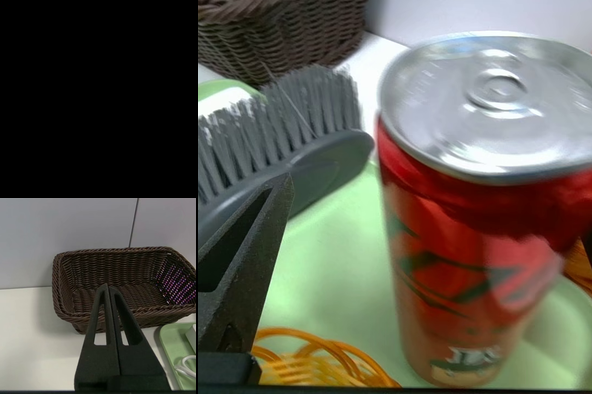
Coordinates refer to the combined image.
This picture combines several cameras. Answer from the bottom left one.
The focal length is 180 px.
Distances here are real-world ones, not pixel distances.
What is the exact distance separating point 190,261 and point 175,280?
0.357ft

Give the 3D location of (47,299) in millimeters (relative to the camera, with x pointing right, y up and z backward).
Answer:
(-131, -9, -444)

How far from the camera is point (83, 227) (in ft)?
1.250

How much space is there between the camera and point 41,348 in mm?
345

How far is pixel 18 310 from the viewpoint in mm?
415

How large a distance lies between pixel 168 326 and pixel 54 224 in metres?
0.325

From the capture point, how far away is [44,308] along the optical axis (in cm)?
42.1

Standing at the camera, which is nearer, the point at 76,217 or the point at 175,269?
the point at 76,217

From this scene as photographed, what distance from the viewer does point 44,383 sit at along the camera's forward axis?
11.74 inches

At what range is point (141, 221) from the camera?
0.388 meters

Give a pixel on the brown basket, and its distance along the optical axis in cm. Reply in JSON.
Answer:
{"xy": [131, 280], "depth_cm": 47.2}

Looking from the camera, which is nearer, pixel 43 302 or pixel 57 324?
pixel 57 324

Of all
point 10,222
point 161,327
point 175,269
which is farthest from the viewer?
point 175,269

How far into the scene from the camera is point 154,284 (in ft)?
1.575

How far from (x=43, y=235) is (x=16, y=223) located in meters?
0.056

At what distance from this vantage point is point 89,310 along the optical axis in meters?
0.409

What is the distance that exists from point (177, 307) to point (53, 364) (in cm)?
24.5

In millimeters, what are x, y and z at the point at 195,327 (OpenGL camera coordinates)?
(195, -62, -355)
